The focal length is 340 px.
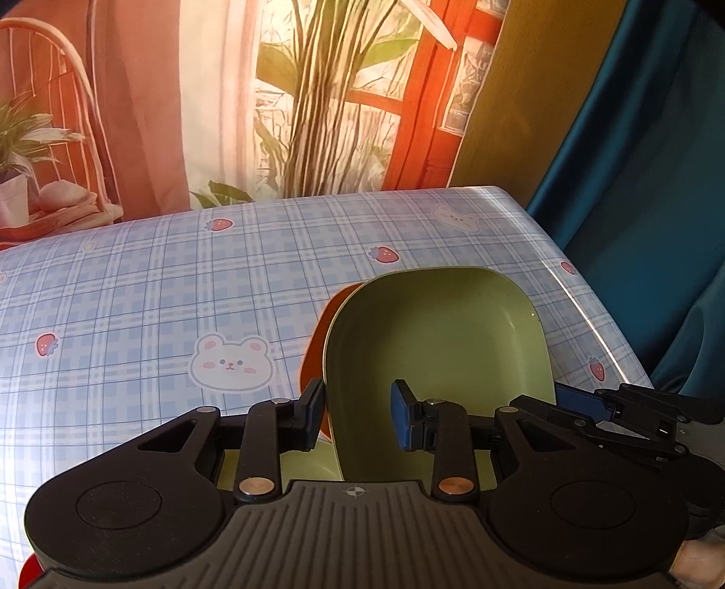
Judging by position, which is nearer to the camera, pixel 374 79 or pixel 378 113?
pixel 374 79

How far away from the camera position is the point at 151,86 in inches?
11.14

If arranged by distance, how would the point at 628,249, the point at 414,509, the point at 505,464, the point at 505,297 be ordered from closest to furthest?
the point at 414,509, the point at 505,464, the point at 505,297, the point at 628,249

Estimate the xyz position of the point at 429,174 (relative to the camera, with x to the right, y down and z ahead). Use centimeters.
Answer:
(11.1, -19.5, 47.9)

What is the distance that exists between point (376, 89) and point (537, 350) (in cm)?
35.9

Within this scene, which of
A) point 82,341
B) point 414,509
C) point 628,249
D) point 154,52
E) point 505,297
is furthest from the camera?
point 628,249

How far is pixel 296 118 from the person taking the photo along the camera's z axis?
37.7 cm

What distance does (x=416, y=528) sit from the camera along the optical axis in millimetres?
49

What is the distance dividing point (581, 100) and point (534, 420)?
2.117ft

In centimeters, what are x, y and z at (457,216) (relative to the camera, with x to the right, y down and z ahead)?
(13.6, -11.6, 42.9)

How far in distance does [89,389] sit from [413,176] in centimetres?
48.1

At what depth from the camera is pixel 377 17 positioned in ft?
0.94

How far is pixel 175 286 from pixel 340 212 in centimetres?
20.5

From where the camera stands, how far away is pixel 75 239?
296 millimetres

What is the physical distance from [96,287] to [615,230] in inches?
25.38

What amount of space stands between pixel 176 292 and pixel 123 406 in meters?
0.12

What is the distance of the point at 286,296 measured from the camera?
29.8 centimetres

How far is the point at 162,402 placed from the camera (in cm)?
21.4

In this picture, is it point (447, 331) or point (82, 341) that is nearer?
point (447, 331)

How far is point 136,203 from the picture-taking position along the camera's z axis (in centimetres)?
40.7

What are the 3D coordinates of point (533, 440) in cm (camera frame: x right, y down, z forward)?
(5.1, 4.0, 8.3)

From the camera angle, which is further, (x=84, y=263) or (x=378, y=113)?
(x=378, y=113)

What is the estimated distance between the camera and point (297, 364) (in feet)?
0.84
